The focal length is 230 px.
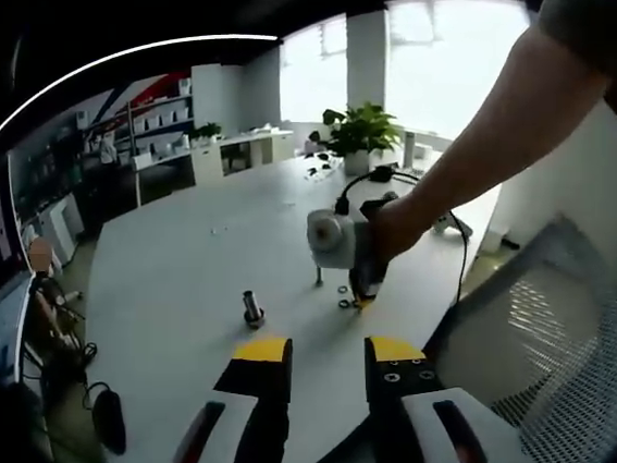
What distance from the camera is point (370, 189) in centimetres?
87.8

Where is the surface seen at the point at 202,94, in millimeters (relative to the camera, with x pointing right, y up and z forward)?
(-2522, 3189, 4302)

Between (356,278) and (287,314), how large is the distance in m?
0.13

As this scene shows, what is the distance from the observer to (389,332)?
31.5cm

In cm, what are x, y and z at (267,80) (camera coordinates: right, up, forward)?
(-94.7, 324.2, 414.9)

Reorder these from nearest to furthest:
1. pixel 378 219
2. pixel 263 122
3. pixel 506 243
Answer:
pixel 378 219
pixel 506 243
pixel 263 122

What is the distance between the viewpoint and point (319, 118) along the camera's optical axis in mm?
3514

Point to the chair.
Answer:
[547, 342]

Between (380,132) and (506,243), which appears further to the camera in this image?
(506,243)

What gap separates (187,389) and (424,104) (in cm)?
287.4

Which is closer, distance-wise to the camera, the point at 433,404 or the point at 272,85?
the point at 433,404

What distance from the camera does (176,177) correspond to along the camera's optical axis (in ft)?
14.43

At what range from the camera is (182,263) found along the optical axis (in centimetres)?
50.0

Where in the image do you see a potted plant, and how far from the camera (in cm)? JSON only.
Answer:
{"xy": [360, 135], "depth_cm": 90.8}

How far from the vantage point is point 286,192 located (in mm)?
879

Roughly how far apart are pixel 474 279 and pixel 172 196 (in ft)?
6.80

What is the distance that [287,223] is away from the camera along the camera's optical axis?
2.123ft

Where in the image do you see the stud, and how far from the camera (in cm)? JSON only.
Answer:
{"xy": [253, 307], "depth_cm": 32.6}

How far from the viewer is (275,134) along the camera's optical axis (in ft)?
10.46

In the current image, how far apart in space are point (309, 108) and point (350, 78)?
129.0 centimetres
